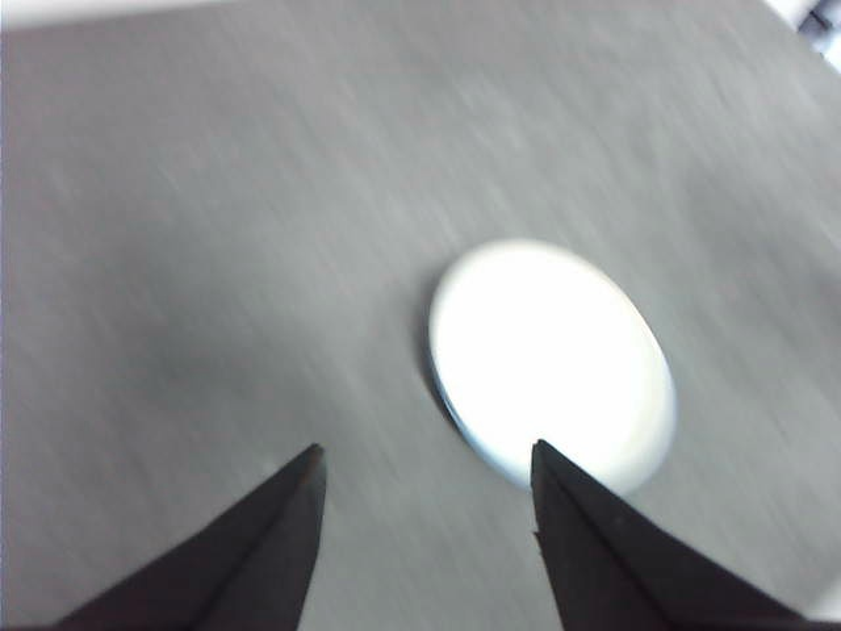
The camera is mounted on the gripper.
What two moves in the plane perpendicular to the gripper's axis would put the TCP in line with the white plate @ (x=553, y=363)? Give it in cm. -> right by 10.1 cm; down by 13.9 cm
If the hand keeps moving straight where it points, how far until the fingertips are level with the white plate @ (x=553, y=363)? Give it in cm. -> 34.4 cm
